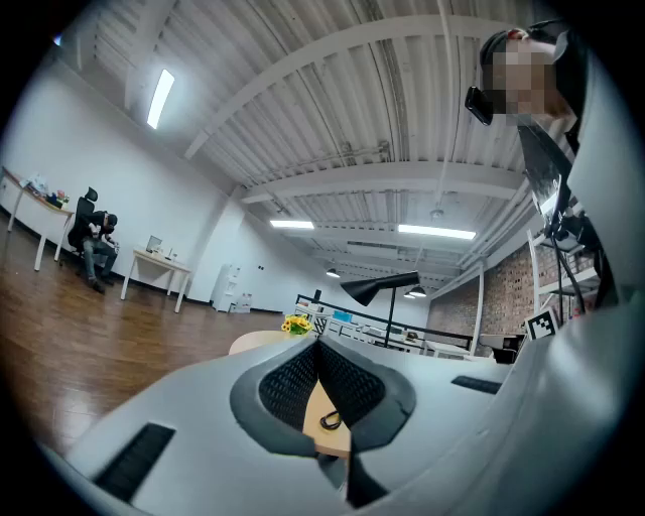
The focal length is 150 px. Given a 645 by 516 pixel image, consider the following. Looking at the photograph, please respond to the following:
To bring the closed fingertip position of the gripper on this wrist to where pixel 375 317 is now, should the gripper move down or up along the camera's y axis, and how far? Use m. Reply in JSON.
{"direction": "down", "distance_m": 1.237}

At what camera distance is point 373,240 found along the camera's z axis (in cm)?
345.6

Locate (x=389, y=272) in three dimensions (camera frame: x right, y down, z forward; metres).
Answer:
(2.476, 0.519, 5.295)

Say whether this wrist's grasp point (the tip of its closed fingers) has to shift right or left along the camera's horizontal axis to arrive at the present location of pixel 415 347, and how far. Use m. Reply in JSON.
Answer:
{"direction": "right", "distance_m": 1.250}

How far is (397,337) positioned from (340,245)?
11.179 feet

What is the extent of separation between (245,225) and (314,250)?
273.9 centimetres

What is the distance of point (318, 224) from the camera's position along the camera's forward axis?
4.04 m

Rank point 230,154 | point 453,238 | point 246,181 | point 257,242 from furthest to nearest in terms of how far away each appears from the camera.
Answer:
point 257,242 → point 246,181 → point 453,238 → point 230,154

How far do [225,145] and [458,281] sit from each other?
20.772 feet

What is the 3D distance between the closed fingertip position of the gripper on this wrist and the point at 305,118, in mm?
2197

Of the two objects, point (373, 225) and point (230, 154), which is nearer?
point (230, 154)

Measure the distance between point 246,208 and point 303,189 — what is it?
1.90 m

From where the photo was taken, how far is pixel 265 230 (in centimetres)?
427.5

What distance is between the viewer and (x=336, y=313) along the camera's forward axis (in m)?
2.73

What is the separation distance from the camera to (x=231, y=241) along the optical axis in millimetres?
3253

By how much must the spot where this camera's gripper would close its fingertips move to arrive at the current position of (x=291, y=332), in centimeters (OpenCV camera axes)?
(-16.2, 33.0, 63.3)

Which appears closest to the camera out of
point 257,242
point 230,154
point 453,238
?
point 230,154

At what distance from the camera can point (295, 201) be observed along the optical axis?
3.30m

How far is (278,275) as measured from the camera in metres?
5.00

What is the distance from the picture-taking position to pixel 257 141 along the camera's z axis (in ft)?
6.30

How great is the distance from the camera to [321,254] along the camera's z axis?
5.66 m

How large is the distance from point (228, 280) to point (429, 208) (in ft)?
13.86

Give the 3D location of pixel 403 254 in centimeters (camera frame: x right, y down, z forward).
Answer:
(213.6, -10.3, 370.7)

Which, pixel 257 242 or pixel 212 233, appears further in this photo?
pixel 257 242

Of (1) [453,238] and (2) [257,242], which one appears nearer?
(1) [453,238]

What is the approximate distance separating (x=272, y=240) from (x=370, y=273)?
11.841ft

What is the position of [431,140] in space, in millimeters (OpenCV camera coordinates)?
(1234, -1321, 1237)
